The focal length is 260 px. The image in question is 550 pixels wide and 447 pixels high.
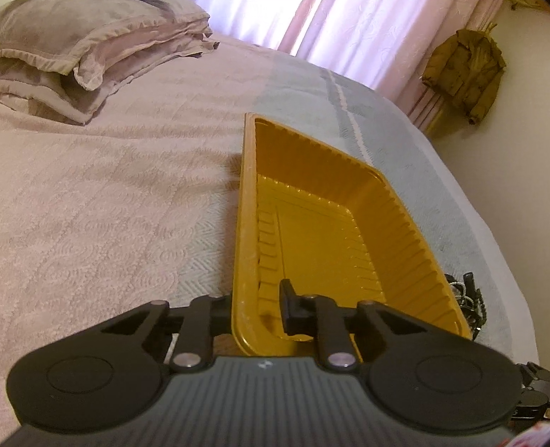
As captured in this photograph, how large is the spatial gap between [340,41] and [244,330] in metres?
1.906

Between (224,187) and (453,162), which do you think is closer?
(224,187)

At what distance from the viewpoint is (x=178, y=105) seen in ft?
1.228

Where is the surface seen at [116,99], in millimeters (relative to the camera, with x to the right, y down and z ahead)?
(-250, -199, 326)

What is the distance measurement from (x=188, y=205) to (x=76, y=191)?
114mm

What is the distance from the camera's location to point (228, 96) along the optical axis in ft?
1.570

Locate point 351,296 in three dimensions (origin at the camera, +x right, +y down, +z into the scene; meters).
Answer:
(0.073, 0.070, 0.236)

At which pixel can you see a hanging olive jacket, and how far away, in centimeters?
(463, 73), 131.8 centimeters

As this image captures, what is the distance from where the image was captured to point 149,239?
0.197m

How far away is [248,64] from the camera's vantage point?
74.4 centimetres

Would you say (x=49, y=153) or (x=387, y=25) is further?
(x=387, y=25)

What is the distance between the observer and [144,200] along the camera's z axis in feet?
0.740

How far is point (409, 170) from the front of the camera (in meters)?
0.618

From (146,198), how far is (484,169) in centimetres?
210.1

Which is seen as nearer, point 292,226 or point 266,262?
point 266,262

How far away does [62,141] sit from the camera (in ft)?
0.718

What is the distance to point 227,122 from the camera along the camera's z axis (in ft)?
1.279

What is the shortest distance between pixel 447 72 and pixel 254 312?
214.3cm

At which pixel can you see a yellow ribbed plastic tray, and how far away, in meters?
(328, 243), 0.279 meters
